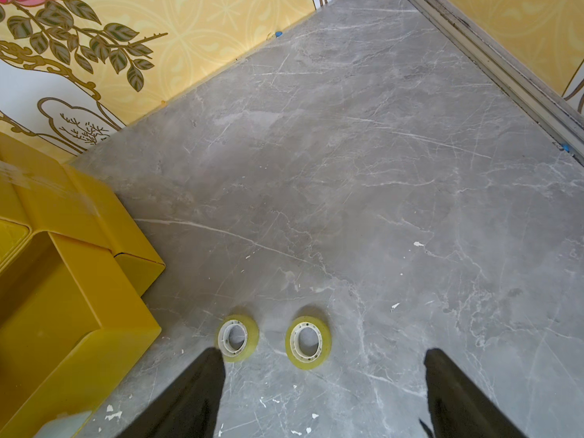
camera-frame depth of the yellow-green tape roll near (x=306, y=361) Around 26.8 cm.
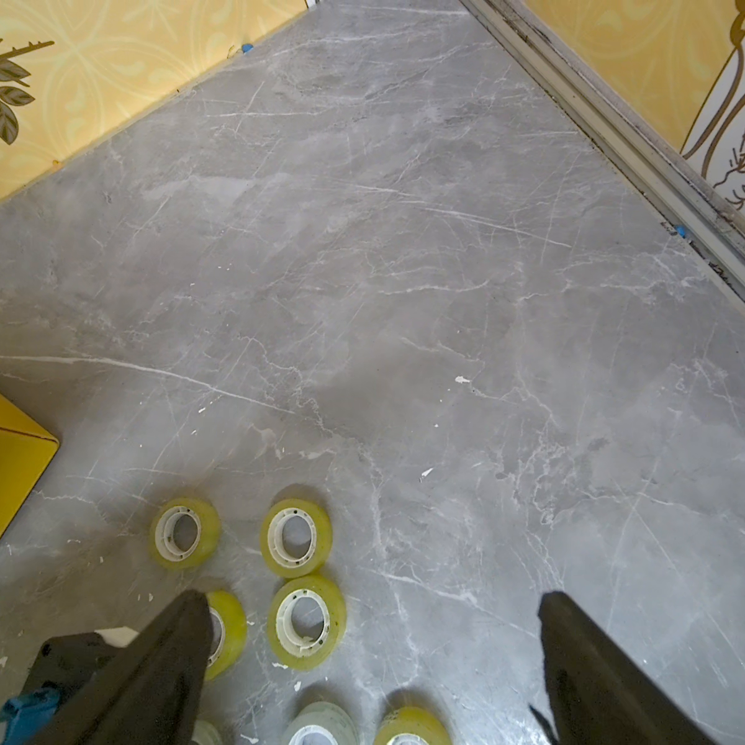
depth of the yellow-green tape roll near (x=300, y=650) Around 26.4 cm.
